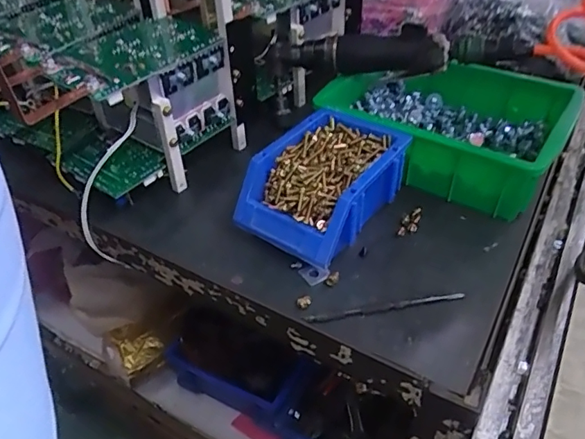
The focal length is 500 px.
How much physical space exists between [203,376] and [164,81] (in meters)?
0.434

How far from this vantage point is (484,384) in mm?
352

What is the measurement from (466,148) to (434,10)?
1.371 feet

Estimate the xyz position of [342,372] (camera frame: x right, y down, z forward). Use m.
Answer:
(0.041, 0.125, 0.405)

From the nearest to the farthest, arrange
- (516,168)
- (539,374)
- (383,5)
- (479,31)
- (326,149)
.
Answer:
(539,374), (516,168), (326,149), (479,31), (383,5)

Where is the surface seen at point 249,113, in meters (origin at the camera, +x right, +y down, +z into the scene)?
(-0.051, -0.124, 0.581)

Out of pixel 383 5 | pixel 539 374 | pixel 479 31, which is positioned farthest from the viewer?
pixel 383 5

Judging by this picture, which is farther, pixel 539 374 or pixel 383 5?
pixel 383 5

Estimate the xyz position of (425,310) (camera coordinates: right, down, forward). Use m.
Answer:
(0.109, 0.074, 0.407)

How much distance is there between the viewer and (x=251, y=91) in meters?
0.569

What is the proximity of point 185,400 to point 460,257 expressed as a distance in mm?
515

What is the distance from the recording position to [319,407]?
0.713 m

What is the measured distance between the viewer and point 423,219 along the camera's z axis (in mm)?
487

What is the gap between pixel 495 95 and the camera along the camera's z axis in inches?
22.74

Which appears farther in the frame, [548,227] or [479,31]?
[479,31]

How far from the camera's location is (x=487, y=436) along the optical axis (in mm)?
342

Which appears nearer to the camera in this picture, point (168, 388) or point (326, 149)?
point (326, 149)

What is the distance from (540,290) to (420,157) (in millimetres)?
165

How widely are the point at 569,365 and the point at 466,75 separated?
317 millimetres

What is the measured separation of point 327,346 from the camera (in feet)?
1.273

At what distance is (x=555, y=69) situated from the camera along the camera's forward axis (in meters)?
0.639

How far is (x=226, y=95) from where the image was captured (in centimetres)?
54.7

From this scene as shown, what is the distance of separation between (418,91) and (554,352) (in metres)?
0.345
